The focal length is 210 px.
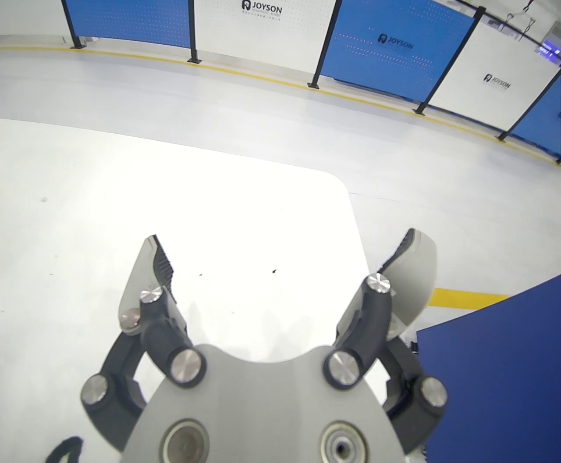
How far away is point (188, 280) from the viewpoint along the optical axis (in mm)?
250

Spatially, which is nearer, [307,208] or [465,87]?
[307,208]

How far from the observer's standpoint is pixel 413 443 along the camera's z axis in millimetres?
51

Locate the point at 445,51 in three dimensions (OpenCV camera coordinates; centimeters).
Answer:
(188.4, -184.6, 199.9)

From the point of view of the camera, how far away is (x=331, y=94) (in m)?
2.373

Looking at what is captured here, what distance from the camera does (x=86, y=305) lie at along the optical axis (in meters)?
0.214

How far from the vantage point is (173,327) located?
0.074m

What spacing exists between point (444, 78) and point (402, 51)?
0.622 metres

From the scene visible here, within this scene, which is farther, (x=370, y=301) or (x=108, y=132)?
(x=108, y=132)

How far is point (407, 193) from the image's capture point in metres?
1.503

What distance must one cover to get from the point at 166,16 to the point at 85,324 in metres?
2.933

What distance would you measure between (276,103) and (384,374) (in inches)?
86.03

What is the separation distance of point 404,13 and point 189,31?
2.158m

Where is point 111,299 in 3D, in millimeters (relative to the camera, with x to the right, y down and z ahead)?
(-172, 81, 223)

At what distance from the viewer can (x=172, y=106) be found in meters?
1.644

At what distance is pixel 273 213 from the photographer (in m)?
0.338

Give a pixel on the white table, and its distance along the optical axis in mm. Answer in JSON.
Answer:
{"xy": [175, 198], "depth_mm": 323}

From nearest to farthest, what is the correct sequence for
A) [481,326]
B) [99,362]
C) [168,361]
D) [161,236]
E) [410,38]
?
[168,361]
[99,362]
[161,236]
[481,326]
[410,38]
